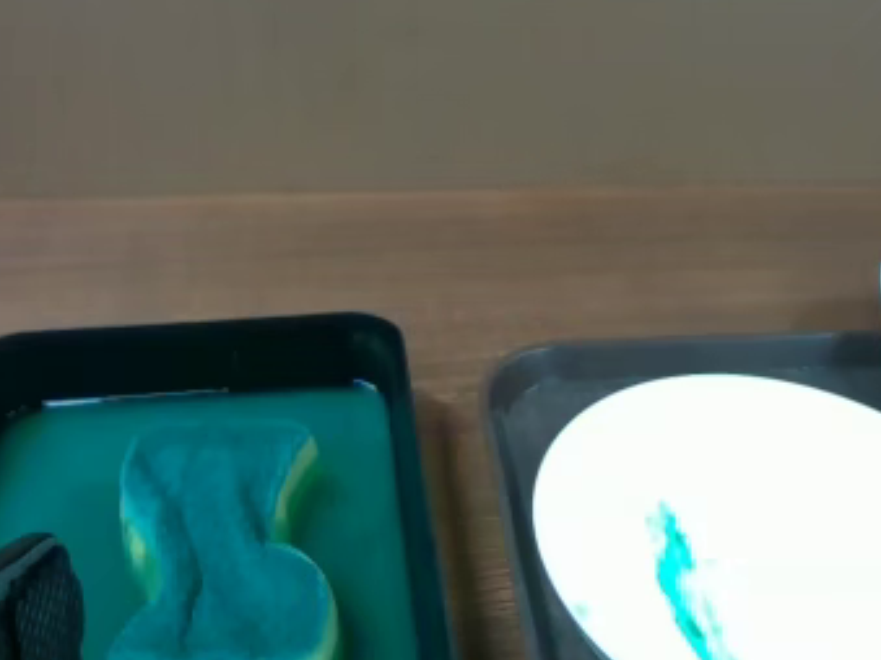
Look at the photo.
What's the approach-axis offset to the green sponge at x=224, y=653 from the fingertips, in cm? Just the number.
10.2
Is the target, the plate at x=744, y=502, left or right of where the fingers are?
right
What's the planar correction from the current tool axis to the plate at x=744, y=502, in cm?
right 10.0, down 16.2
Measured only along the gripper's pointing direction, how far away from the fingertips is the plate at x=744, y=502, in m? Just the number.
0.200
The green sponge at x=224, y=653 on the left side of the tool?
Yes
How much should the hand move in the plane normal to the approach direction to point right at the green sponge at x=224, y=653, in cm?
left 8.1, down 13.5
